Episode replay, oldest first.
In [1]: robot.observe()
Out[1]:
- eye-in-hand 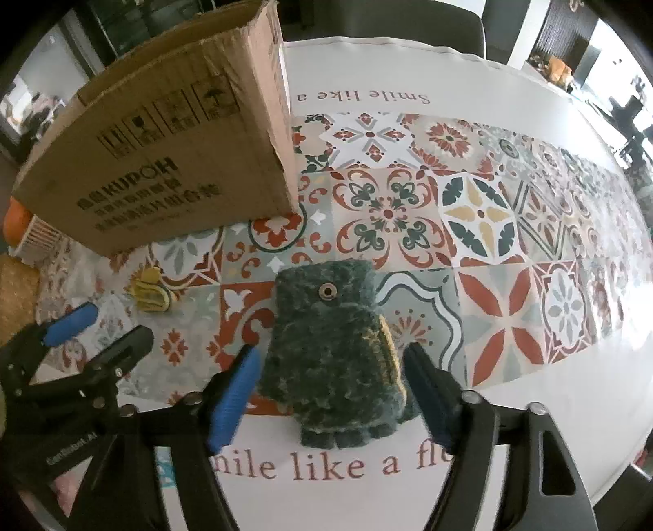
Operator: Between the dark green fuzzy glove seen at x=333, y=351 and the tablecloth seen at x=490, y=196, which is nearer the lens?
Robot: the dark green fuzzy glove
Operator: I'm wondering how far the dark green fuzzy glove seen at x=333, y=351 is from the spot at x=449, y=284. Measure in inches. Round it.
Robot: 4 inches
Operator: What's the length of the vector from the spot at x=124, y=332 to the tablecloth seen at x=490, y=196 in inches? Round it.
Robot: 15 inches
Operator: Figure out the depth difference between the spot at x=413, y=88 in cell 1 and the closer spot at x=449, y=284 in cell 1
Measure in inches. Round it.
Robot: 3 inches
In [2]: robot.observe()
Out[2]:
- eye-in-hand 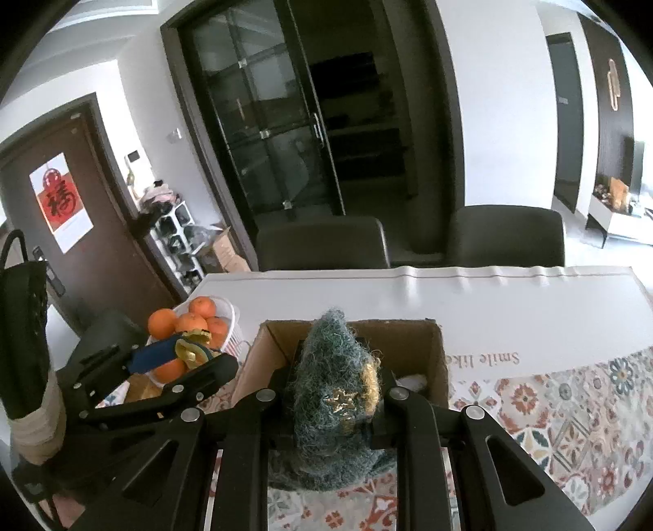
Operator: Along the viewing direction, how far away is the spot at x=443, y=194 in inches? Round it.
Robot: 56 inches
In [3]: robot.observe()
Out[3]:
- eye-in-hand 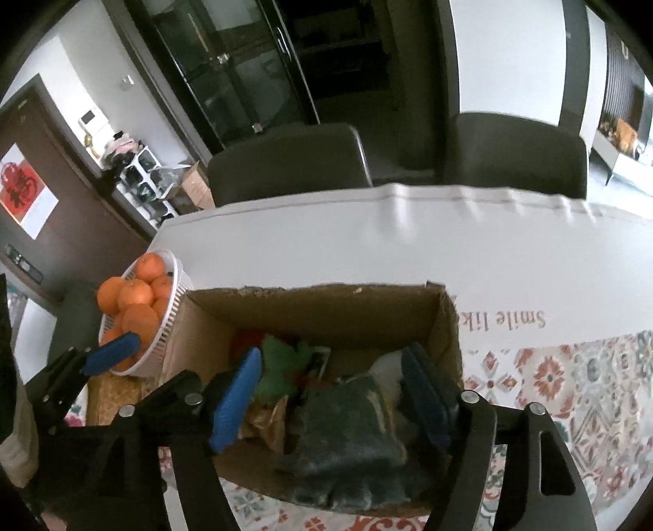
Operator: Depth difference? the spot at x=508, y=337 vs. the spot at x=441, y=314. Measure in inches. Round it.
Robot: 4 inches
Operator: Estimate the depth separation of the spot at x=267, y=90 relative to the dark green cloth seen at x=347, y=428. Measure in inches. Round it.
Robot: 35 inches
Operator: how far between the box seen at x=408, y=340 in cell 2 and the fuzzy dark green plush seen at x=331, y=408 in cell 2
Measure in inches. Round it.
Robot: 10 inches
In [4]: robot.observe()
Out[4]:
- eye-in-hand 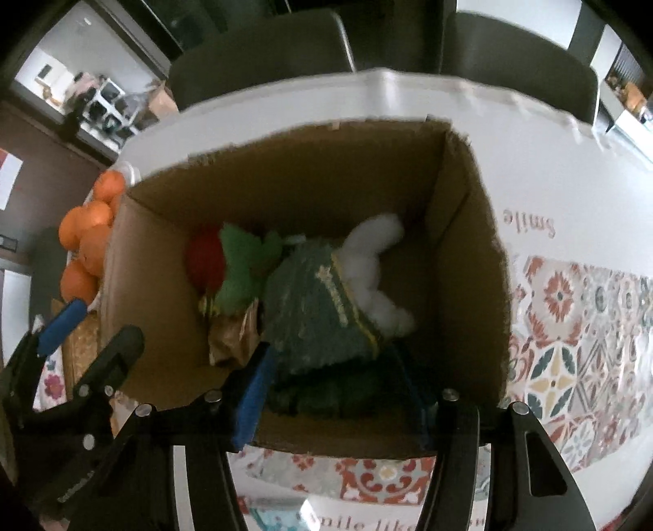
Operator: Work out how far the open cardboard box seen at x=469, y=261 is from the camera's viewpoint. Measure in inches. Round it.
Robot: 4 inches
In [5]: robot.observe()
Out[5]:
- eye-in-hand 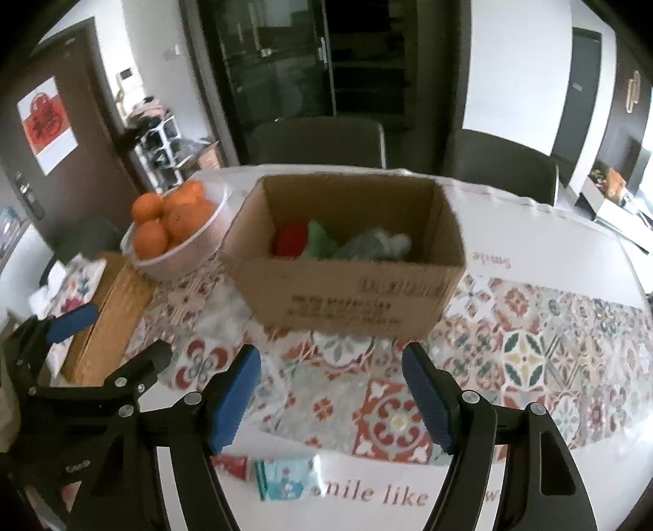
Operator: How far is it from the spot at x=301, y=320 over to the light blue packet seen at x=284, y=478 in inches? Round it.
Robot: 8 inches
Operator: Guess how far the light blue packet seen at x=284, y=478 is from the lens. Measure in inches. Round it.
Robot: 8 inches
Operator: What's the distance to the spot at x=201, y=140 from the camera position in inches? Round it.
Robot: 55 inches
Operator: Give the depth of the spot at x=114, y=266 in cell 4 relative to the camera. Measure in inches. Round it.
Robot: 5 inches
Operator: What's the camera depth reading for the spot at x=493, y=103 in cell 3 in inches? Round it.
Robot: 30 inches
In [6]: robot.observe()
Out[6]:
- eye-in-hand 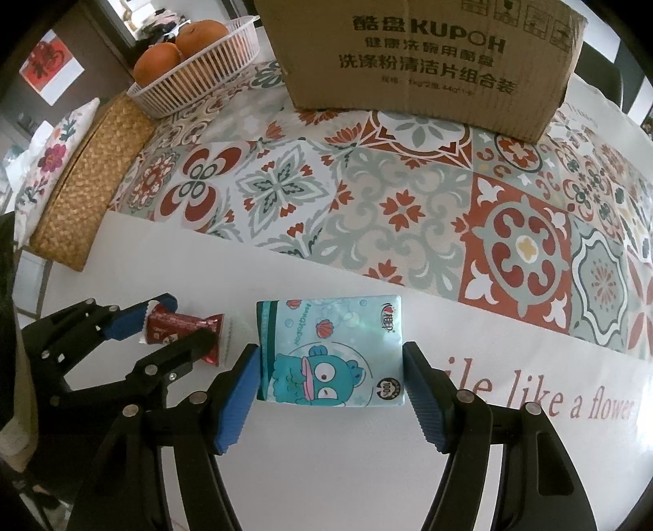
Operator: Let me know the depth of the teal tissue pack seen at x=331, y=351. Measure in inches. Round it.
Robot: 4 inches
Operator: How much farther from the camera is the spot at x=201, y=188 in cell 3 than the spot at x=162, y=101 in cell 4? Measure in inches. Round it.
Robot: 20 inches
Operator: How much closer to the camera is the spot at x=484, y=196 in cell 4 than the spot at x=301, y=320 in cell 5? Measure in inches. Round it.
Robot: 9 inches
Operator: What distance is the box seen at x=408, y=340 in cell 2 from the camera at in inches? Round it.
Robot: 12 inches
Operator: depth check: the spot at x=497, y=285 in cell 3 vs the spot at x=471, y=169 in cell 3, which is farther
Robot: the spot at x=471, y=169 in cell 3
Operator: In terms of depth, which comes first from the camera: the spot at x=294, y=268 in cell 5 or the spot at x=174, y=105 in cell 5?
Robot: the spot at x=294, y=268 in cell 5
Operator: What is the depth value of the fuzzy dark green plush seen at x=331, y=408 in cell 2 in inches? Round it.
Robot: 3 inches
